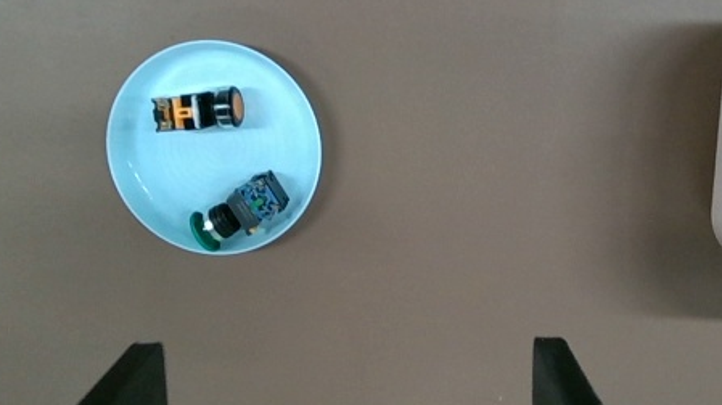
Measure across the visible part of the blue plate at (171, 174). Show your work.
Actual size: about 18.6 cm
Opposite edges: (106, 147), (320, 147)
Apparent size = 320 - 106 = 214 px
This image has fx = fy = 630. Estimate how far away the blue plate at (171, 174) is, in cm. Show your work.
Distance = focal length * actual size / apparent size = 630 * 18.6 / 214 = 54.8 cm
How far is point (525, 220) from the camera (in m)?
0.54
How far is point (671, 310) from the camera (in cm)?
54.4
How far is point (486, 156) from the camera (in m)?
0.54
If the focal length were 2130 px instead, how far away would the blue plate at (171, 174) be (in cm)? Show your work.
Distance = focal length * actual size / apparent size = 2130 * 18.6 / 214 = 185.1 cm
